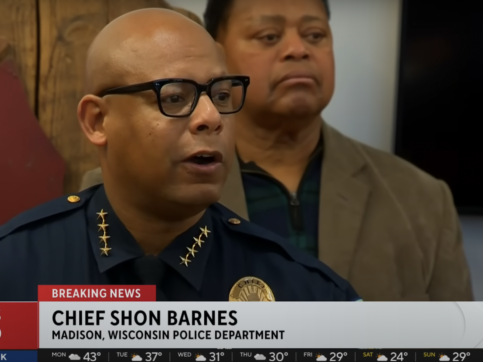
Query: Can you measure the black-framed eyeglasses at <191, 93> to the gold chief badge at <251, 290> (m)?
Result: Approximately 0.264 m.
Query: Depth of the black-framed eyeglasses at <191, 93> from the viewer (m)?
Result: Roughly 1.048 m.
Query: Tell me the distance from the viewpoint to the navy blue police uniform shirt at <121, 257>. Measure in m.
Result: 1.095 m from the camera.
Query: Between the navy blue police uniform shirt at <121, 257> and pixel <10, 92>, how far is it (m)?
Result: roughly 0.261 m
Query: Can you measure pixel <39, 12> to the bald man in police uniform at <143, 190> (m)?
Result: Best guess: 0.282 m.
